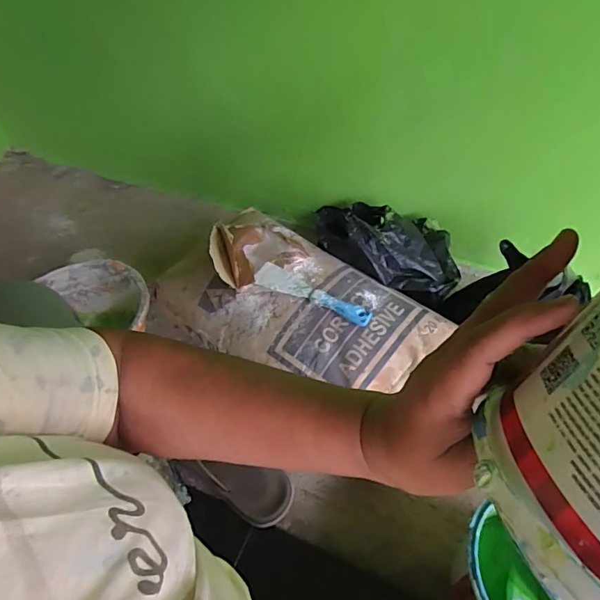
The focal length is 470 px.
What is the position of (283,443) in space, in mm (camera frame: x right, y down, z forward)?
(-10, 91, 299)

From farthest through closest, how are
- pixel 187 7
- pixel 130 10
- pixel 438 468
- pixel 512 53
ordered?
pixel 130 10 > pixel 187 7 > pixel 512 53 > pixel 438 468

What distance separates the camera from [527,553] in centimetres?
17.5

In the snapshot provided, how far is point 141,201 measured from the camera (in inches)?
49.55

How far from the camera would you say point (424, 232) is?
912 mm

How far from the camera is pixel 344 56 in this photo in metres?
0.65

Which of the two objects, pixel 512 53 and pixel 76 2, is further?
pixel 76 2

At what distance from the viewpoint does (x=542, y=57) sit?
0.63 m

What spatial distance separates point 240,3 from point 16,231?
929 mm

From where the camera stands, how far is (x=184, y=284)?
2.778 feet

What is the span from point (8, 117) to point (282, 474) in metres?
1.18

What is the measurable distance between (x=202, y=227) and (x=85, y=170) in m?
0.48

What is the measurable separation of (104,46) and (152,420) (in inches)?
34.08

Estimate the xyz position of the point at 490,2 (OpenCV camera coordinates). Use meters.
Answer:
(0.227, -0.355, 0.551)

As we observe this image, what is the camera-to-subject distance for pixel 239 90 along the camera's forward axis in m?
0.86

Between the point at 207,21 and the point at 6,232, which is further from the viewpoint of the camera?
the point at 6,232

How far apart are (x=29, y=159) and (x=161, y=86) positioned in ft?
2.22

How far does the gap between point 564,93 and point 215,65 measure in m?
0.56

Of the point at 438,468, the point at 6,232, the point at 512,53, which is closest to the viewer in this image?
the point at 438,468

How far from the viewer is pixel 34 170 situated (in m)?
1.40

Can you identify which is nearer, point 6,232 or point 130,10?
point 130,10

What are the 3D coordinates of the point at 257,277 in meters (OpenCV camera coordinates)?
(-0.072, -0.038, 0.798)

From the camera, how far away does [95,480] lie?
0.27 m
